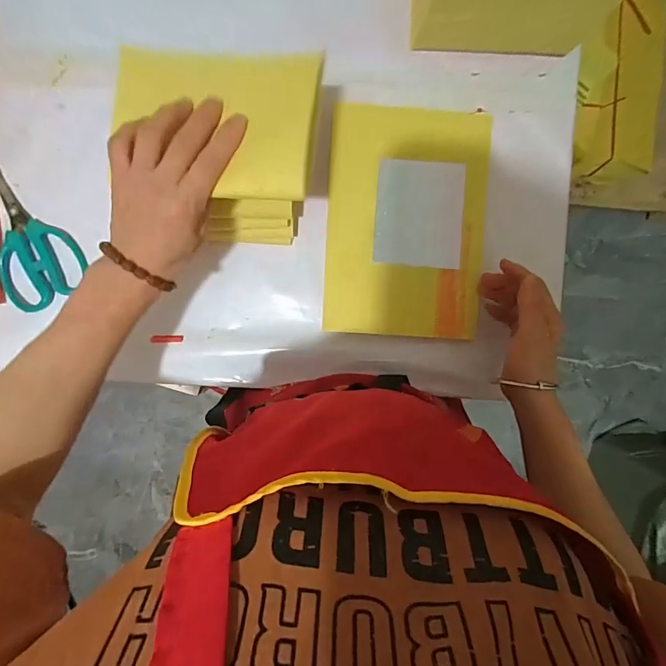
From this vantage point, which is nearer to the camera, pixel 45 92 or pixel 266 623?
pixel 266 623

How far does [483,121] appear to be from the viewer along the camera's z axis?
1.296 ft

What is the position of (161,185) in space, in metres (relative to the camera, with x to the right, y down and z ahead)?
(-0.122, -0.105, 0.295)

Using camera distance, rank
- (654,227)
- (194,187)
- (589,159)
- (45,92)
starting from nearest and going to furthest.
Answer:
1. (194,187)
2. (45,92)
3. (589,159)
4. (654,227)

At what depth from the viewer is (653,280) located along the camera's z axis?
1338 mm

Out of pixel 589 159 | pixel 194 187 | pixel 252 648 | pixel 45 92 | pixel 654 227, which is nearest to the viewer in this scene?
pixel 252 648

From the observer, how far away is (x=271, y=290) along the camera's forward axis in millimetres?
442

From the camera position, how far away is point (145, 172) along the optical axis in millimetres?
296

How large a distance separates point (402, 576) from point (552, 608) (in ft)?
0.196

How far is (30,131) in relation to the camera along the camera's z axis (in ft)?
1.403

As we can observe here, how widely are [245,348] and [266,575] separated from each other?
11.81 inches

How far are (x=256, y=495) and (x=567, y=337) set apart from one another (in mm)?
1448

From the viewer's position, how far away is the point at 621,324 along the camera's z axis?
136.9 cm

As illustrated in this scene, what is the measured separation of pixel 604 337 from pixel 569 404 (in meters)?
0.247

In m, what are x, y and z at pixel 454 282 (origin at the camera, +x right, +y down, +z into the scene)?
(0.124, -0.051, 0.424)

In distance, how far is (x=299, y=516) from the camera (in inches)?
7.20

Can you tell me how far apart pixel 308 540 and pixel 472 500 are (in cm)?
7.9

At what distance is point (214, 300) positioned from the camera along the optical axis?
0.437m

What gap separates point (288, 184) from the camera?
35.7cm

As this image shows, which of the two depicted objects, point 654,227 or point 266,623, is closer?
point 266,623

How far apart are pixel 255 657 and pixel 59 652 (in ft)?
0.235

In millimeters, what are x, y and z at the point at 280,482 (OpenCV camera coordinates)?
(-23, 67, 186)
